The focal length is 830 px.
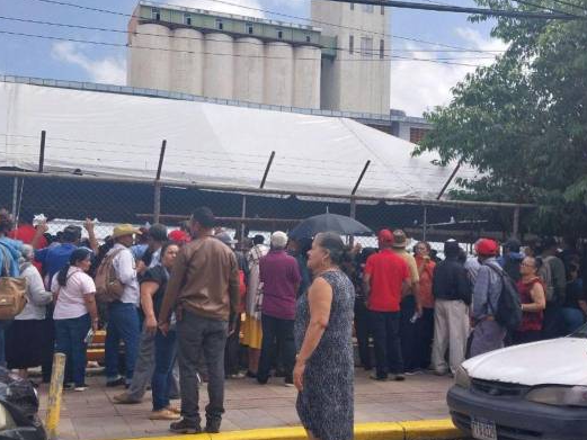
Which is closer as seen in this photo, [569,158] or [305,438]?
[305,438]

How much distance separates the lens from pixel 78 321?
8869 mm

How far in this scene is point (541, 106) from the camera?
1457 cm

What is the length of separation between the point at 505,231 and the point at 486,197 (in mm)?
893

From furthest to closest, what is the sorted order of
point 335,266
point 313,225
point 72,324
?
point 313,225 > point 72,324 > point 335,266

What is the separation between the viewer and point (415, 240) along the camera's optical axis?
1513 cm

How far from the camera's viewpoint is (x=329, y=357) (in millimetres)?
5706

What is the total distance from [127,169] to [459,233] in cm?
582

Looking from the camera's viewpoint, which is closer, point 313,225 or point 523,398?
point 523,398

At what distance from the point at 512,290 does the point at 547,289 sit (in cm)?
201

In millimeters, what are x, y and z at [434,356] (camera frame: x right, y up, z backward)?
(1871, -1811, -10976)

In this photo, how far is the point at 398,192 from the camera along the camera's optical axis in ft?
43.6

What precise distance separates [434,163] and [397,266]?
19.0 feet

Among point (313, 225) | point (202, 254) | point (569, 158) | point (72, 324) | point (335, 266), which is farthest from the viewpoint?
point (569, 158)

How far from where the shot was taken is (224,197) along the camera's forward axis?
1412cm

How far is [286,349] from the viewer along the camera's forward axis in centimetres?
971

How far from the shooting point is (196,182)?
12.1m

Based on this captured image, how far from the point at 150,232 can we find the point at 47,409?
2430 mm

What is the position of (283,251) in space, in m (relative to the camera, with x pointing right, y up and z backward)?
(-0.12, -0.37, -9.70)

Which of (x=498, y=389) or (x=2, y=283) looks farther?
(x=2, y=283)

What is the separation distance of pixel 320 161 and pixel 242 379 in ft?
15.9

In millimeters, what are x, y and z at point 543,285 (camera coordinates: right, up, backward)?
(3252, -850, -10732)

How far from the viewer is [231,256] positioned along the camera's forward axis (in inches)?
288
